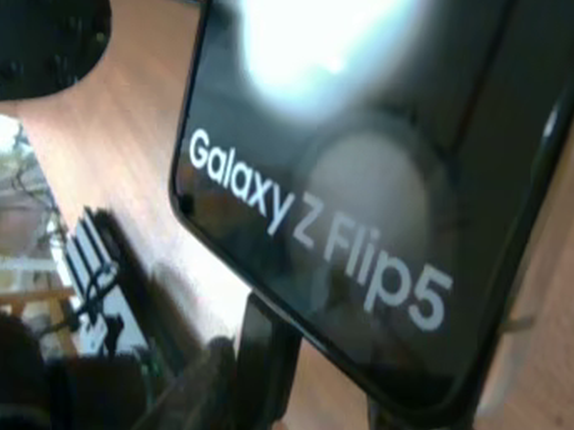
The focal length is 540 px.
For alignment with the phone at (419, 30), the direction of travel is right.
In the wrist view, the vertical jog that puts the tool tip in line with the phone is 0.06 m up.
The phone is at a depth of 0.06 m.
